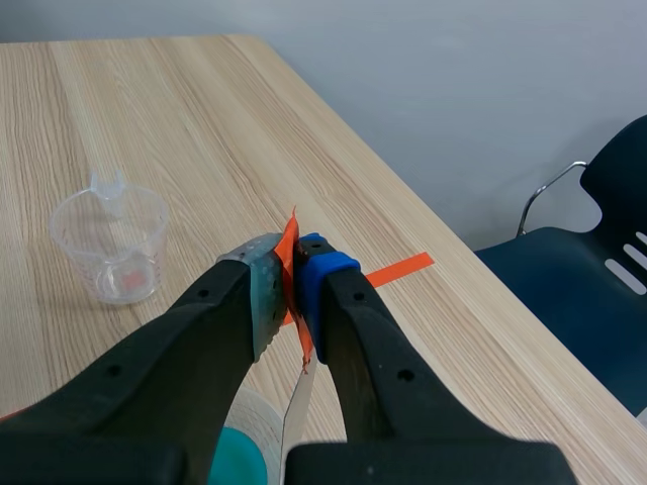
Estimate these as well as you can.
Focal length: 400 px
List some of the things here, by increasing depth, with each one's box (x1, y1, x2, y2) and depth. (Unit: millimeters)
teal round container: [207, 427, 268, 485]; 298 mm
clear plastic cup: [50, 172, 169, 304]; 437 mm
orange tape strip: [283, 253, 435, 325]; 470 mm
dark blue chair: [477, 116, 647, 415]; 931 mm

